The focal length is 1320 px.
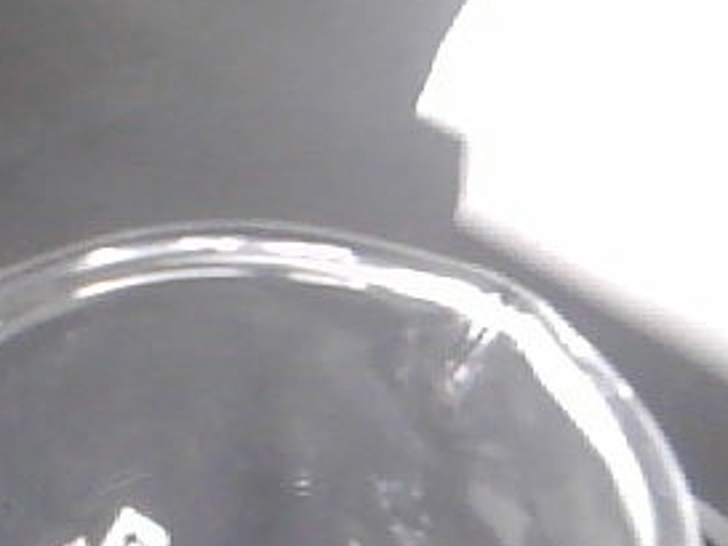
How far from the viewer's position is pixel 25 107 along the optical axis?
1.814 ft

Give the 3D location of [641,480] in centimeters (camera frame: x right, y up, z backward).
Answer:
(2.0, -1.5, -9.8)

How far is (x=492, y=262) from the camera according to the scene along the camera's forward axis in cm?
49.6

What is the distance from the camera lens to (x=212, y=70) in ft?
1.958

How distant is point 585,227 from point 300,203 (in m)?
0.109

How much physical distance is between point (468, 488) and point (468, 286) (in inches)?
0.67

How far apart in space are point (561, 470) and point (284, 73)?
1.685 feet

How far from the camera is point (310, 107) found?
0.579 meters

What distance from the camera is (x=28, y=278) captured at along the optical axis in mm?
111

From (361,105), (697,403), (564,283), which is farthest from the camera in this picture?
(361,105)

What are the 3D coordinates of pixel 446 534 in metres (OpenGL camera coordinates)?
(0.007, -0.022, -0.115)

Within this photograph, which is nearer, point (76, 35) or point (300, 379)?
point (300, 379)

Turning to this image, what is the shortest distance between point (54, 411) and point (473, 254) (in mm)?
393

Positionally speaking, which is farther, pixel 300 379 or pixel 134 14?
pixel 134 14

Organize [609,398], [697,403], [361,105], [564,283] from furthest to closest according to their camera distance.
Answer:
[361,105], [564,283], [697,403], [609,398]

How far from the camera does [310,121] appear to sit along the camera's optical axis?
22.45 inches

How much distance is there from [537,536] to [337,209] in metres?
0.410

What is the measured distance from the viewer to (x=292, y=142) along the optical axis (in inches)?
21.74

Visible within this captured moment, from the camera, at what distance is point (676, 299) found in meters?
0.475

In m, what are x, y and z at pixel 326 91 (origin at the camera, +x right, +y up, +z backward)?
(-0.017, 0.082, -0.592)

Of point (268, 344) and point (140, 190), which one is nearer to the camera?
point (268, 344)

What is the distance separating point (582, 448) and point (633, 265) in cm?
38.7

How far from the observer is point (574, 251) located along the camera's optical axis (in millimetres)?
496
